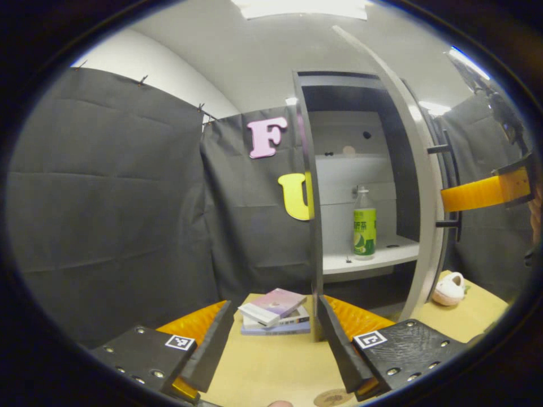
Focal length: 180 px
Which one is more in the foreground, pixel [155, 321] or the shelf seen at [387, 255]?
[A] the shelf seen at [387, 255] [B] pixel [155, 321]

[A]

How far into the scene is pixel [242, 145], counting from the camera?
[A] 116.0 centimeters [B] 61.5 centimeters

[A]

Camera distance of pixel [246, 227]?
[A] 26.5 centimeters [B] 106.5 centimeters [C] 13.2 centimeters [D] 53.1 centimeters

[B]

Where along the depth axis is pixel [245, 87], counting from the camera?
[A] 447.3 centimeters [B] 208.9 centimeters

[B]

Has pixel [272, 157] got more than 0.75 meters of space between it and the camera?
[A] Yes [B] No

[A]

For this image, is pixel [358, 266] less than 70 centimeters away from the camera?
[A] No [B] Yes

[B]

